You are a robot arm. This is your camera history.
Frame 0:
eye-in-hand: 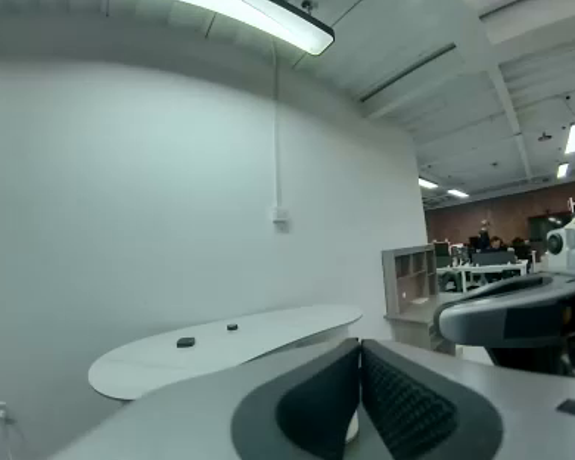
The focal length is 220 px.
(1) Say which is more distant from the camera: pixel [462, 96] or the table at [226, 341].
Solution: Pixel [462, 96].
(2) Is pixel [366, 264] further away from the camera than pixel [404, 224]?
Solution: No.
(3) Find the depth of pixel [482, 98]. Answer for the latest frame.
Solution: 5.2 feet.
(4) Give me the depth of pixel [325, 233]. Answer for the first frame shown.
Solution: 5.4 feet.
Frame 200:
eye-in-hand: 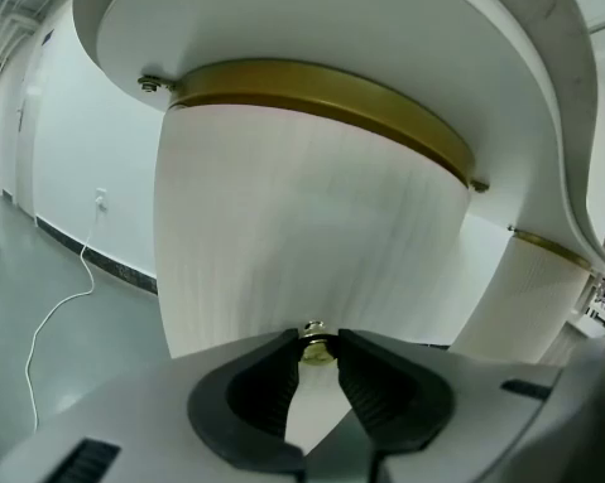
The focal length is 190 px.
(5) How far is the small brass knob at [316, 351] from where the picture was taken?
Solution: 0.3 feet.
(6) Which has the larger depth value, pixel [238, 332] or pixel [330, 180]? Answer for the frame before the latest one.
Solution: Pixel [330, 180].
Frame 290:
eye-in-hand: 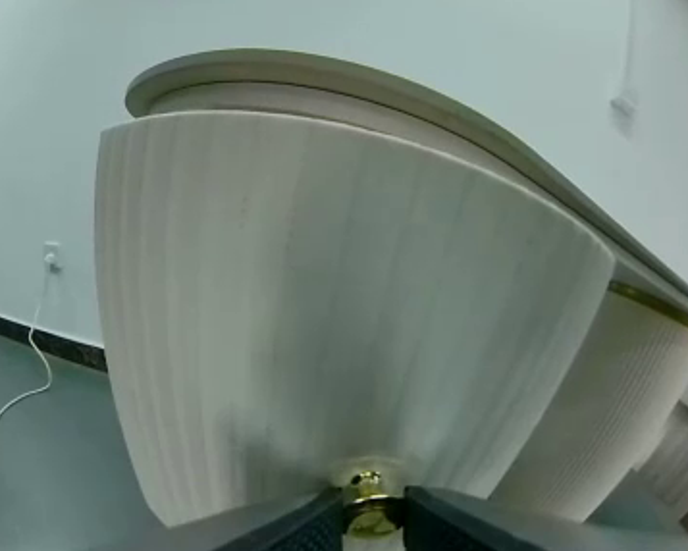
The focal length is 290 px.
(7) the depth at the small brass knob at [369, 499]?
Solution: 0.3 feet.
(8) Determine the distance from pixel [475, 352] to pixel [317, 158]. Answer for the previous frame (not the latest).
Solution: 2.4 feet.
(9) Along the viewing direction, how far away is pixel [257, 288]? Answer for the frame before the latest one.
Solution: 0.3 feet.
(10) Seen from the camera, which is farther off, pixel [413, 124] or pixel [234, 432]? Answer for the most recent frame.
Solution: Pixel [413, 124].
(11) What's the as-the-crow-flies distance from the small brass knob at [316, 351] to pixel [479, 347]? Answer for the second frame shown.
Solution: 2.2 feet.
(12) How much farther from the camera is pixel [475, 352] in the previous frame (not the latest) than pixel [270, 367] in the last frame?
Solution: 1.0 feet.
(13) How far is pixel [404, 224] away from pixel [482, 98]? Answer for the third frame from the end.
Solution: 5.8 feet.
